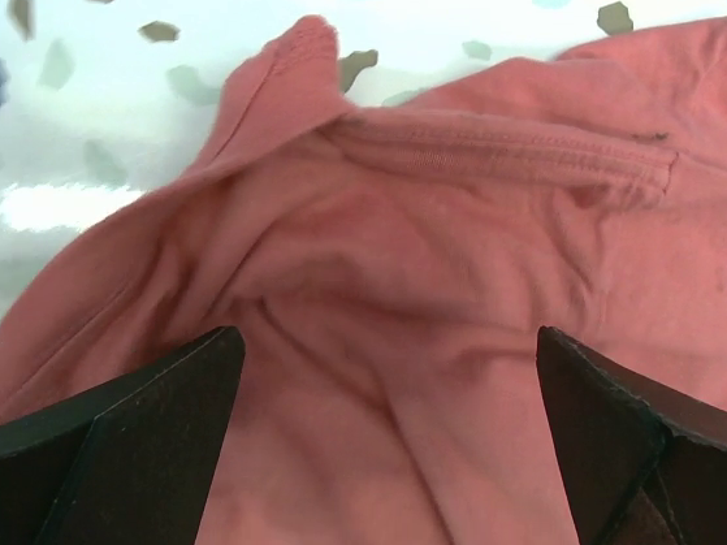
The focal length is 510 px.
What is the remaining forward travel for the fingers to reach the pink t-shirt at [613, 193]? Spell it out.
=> five centimetres
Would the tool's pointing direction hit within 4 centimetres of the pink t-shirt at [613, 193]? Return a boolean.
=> false
